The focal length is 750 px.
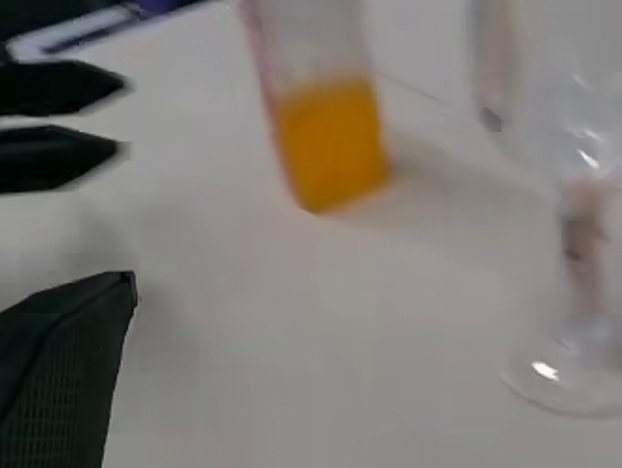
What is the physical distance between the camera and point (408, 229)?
37.3 cm

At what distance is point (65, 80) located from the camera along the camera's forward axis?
36.5 cm

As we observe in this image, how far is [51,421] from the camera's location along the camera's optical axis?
72mm

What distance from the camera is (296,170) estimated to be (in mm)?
396

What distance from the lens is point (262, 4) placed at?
36.4cm

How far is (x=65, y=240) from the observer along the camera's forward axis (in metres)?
0.426

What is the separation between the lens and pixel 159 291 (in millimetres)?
376

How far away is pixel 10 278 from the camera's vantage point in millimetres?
410

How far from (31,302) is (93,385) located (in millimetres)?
12

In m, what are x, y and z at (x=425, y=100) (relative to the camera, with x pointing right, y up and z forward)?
(0.072, 0.084, 0.468)

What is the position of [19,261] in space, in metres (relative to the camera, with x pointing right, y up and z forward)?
(-0.164, -0.016, 0.418)

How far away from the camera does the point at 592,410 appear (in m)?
0.260

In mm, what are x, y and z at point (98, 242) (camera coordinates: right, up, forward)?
(-119, -5, 419)

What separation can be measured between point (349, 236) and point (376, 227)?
0.015 meters
